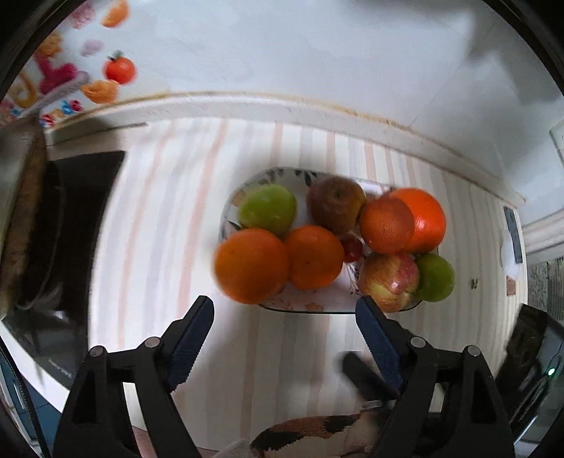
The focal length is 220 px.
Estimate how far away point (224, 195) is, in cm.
25.3
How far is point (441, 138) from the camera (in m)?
0.268
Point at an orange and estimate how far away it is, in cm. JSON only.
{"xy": [251, 261], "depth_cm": 16.1}
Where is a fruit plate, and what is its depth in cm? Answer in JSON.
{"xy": [337, 298], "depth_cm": 22.6}
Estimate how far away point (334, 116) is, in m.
0.267
